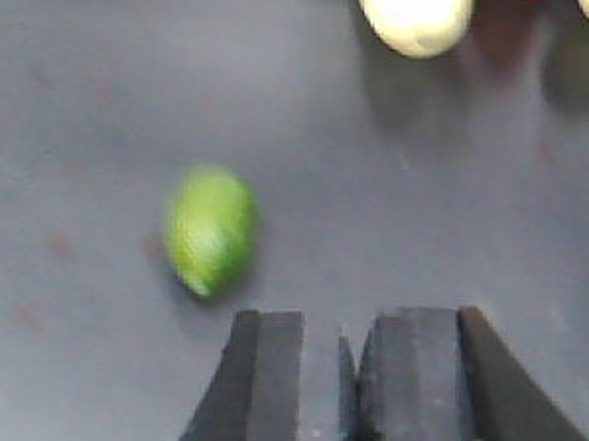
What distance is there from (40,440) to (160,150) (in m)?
0.213

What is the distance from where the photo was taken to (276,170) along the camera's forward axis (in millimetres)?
655

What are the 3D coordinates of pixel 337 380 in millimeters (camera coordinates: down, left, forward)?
(17, -5, 102)

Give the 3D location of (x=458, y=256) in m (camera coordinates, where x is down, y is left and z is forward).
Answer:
(0.023, -0.104, 0.616)

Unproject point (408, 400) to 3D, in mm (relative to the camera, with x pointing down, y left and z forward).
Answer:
(19, -12, 102)

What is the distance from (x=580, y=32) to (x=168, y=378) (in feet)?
1.456

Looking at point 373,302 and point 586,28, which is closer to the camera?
point 373,302

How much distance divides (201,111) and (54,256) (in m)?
0.154

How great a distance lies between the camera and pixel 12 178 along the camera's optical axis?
636 mm

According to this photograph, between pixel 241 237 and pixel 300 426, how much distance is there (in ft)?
1.560

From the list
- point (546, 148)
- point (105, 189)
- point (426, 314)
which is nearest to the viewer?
point (426, 314)

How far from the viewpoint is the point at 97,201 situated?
62.8 cm

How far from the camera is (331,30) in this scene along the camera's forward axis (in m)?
0.753

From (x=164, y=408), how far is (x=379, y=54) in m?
0.332

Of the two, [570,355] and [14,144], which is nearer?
[570,355]

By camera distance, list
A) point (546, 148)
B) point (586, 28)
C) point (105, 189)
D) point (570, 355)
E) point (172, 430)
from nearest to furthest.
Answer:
1. point (172, 430)
2. point (570, 355)
3. point (105, 189)
4. point (546, 148)
5. point (586, 28)

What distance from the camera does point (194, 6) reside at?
0.761 meters

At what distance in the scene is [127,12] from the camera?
2.461ft

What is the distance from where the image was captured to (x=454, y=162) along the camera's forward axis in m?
0.669

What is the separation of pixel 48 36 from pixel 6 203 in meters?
0.165

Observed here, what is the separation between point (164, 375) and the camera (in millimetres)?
552

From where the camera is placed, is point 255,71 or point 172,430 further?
point 255,71

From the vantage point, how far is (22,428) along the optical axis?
52.8 cm
